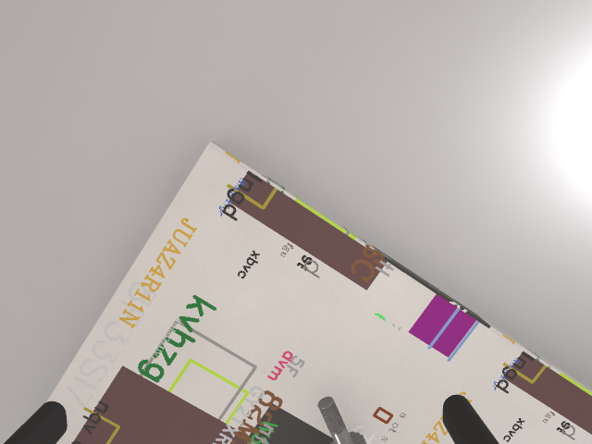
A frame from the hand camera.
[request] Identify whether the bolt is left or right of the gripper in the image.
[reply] right
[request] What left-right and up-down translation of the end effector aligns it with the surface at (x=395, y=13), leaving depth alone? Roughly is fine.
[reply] 2 inches to the right, 4 inches up
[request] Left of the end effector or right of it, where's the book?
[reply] right
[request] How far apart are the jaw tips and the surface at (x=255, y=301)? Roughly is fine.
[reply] about 2 inches
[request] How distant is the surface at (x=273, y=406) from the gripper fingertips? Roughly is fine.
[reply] about 2 inches
